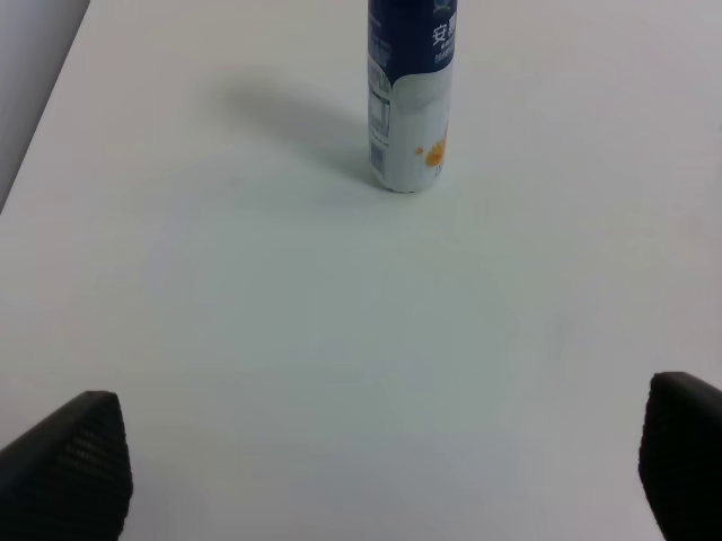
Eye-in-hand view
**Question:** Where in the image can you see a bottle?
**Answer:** (408, 104)

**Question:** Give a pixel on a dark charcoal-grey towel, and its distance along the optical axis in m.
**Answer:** not in view

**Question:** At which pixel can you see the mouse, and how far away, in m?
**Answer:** not visible

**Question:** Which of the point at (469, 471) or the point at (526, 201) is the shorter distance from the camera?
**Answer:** the point at (469, 471)

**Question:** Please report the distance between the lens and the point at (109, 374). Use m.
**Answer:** 0.345 metres

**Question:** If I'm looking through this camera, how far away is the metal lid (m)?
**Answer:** not in frame

